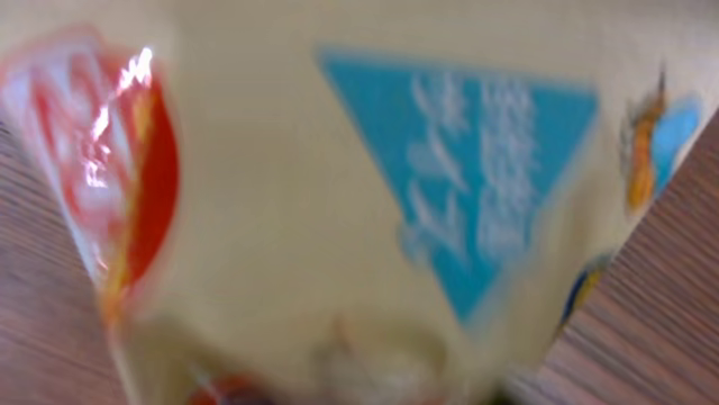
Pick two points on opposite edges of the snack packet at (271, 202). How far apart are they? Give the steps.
Actual size ≈ 14.6 cm
Endpoints: (60, 202), (648, 202)
Apparent size = 648 - 60 = 588 px
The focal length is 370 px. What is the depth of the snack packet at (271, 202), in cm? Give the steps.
Depth = focal length × actual size / apparent size = 370 × 14.6 / 588 = 9.2 cm
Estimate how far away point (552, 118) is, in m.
0.084
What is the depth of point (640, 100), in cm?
8.2
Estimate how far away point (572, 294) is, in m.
0.101
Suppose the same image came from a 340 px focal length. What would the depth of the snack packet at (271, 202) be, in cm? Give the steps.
Depth = focal length × actual size / apparent size = 340 × 14.6 / 588 = 8.4 cm
